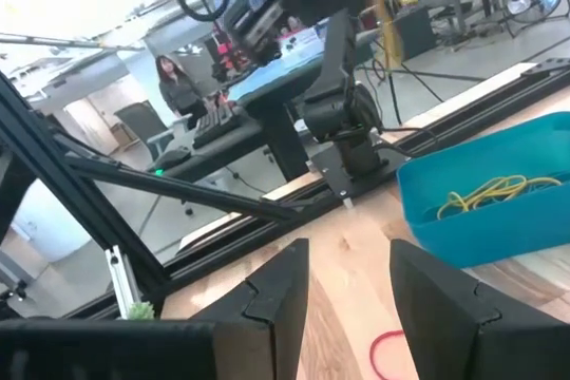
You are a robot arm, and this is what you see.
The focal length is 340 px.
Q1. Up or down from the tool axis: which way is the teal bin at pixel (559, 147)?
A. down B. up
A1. A. down

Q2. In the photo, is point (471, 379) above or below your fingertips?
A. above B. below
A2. B. below

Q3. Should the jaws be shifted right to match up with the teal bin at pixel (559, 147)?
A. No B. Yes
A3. B. Yes

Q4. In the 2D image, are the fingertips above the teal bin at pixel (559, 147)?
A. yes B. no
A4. B. no

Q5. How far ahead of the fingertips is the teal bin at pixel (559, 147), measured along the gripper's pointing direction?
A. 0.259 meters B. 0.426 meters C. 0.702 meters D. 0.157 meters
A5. A. 0.259 meters

